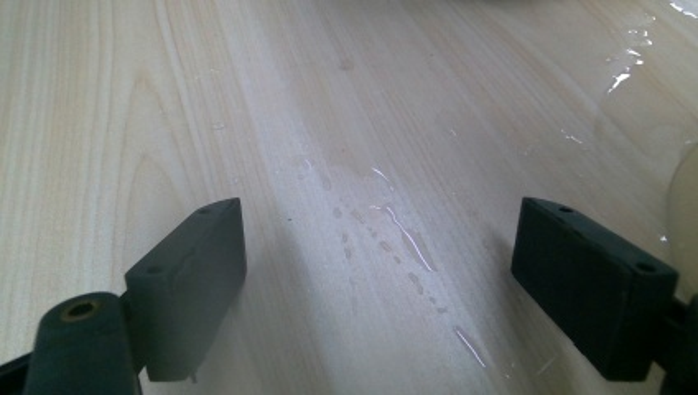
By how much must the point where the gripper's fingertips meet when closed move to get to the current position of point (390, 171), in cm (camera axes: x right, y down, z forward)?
(0.5, -1.7, 0.7)

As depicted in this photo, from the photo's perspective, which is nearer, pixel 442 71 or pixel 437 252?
pixel 437 252

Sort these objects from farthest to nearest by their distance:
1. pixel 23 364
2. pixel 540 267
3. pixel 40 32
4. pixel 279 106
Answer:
pixel 40 32
pixel 279 106
pixel 540 267
pixel 23 364

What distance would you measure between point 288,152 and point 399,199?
0.041m

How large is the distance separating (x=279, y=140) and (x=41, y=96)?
0.318 feet

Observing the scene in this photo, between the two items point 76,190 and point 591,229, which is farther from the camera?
point 76,190

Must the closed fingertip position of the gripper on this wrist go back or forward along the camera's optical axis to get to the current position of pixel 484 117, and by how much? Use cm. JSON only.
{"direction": "forward", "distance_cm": 1.9}

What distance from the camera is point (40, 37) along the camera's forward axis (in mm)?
155

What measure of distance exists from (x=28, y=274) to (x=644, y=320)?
149mm

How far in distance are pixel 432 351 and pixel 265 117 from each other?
0.312 ft

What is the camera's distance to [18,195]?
11.5 cm

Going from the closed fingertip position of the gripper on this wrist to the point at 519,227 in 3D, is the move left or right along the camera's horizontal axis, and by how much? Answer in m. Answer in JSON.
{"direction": "right", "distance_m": 0.034}

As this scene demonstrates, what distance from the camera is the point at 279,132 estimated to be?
128 millimetres

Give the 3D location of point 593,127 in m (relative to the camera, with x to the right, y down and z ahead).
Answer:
(0.089, -0.026, 0.129)

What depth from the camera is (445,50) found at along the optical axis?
0.150 metres

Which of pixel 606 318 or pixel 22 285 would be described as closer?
pixel 606 318

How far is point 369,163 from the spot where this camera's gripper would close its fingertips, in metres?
0.022

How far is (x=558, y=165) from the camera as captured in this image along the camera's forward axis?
0.121 meters

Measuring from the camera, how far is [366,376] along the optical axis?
3.51 inches

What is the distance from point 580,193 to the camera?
115 mm

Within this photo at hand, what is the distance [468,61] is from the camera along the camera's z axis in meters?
0.146

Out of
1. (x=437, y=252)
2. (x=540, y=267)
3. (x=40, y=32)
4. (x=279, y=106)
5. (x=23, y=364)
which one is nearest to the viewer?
(x=23, y=364)

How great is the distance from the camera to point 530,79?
0.141m

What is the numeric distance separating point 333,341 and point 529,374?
50 millimetres

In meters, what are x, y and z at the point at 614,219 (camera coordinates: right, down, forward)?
(0.083, 0.007, 0.110)

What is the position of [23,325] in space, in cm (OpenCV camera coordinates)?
(-8.6, 3.4, 9.5)
